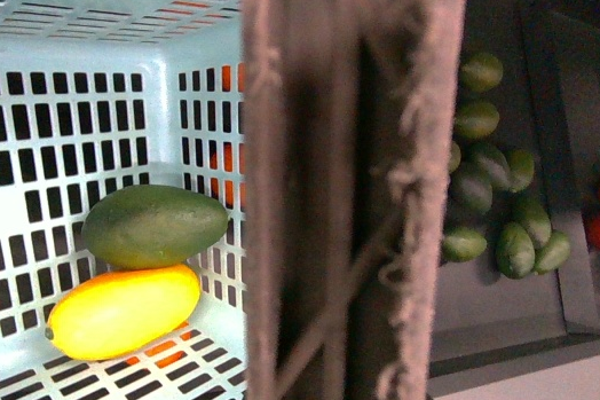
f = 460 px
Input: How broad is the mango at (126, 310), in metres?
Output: approximately 0.054 metres
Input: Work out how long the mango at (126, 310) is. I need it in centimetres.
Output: approximately 10.0 centimetres
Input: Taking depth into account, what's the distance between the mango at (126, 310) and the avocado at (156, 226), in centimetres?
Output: approximately 5.7 centimetres
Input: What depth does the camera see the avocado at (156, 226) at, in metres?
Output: approximately 0.281 metres
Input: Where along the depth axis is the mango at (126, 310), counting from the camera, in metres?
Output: approximately 0.286 metres
